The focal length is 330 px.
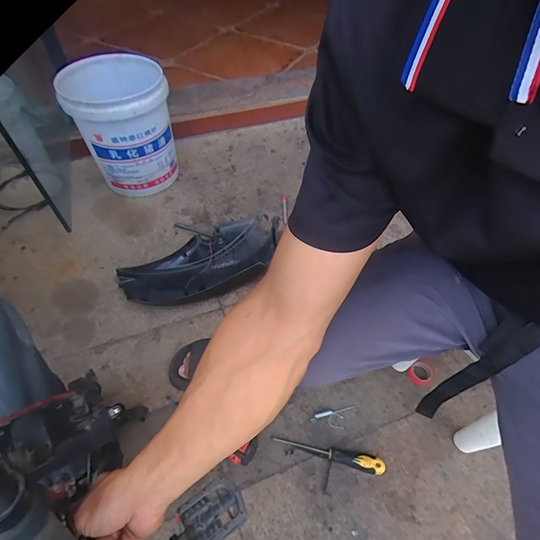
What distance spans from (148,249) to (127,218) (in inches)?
6.33

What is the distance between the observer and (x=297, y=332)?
0.28 metres

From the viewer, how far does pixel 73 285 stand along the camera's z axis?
0.89 m

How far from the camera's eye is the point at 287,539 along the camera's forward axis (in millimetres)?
600

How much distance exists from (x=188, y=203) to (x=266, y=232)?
287 mm

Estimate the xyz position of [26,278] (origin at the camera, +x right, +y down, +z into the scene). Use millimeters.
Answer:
(-653, 22, 886)

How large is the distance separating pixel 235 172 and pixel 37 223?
25.27 inches

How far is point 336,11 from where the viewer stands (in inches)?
7.73

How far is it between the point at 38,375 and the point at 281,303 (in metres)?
0.38

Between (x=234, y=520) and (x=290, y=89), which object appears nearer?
(x=234, y=520)

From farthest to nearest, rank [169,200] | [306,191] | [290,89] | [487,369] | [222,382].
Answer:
1. [290,89]
2. [169,200]
3. [487,369]
4. [222,382]
5. [306,191]

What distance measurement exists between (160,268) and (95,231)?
10.31 inches

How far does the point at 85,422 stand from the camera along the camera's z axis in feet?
1.19

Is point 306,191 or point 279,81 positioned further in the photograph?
point 279,81

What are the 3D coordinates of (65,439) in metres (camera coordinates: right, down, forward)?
(-0.220, 0.182, 0.357)

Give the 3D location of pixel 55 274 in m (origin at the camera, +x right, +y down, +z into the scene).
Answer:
(-0.583, 0.013, 0.901)

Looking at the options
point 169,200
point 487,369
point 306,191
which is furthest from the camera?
point 169,200

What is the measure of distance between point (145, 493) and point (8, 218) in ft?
3.29

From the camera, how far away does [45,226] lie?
3.202 feet

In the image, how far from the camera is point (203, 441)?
30.7cm

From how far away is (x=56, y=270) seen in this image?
35.96 inches

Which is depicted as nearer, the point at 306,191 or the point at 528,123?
the point at 528,123

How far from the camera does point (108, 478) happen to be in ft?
1.11
